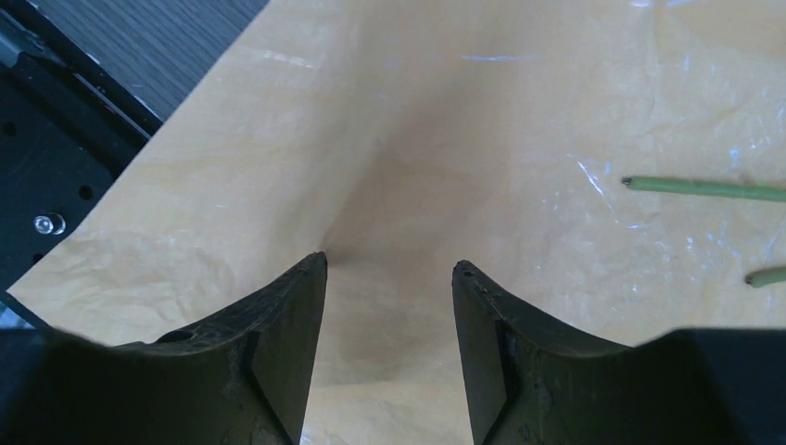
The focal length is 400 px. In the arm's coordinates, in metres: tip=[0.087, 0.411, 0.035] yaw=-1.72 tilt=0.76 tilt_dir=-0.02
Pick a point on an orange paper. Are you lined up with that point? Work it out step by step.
Orange paper: pixel (416, 120)
Where the gripper would land if it went straight down: (393, 257)
Gap right in the image ~ 0.009 m
Gap up in the image ~ 0.055 m
Image right, in the arm's axes = (cos(yaw), sin(yaw)) = (cos(-1.72), sin(-1.72)) = (-0.149, -0.989)
Image up, in the arm's axes = (-sin(yaw), cos(yaw)) = (0.989, -0.149)
Move = gap right * image right + gap up * image up = 0.009 * (-0.149, -0.989) + 0.055 * (0.989, -0.149) = (0.053, -0.017) m
New position = tip + move = (0.087, 0.411) + (0.053, -0.017) = (0.140, 0.394) m
Distance to move = sqrt(0.053**2 + (-0.017)**2) = 0.056 m
Lined up (within 0.02 m)? 0.056 >= 0.02, so no
